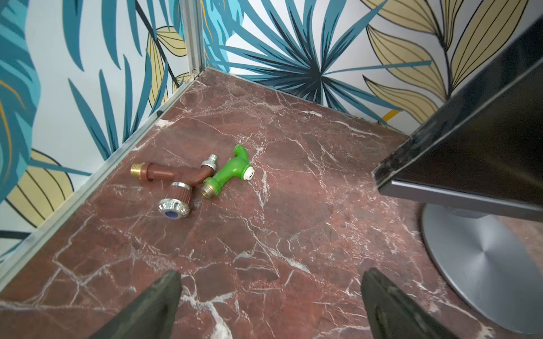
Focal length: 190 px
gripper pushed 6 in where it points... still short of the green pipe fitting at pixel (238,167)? Yes.
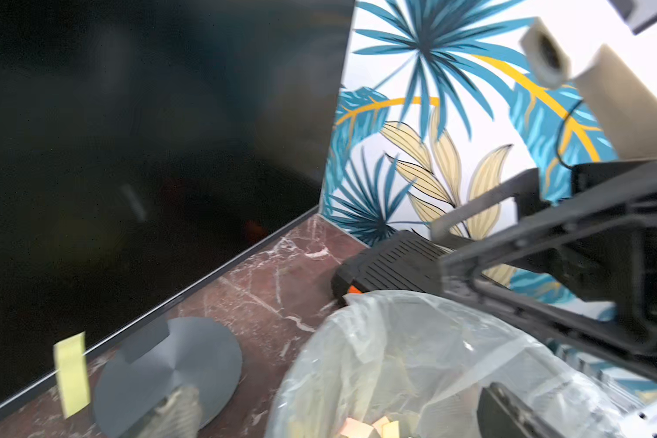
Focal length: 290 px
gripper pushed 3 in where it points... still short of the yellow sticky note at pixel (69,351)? Yes.
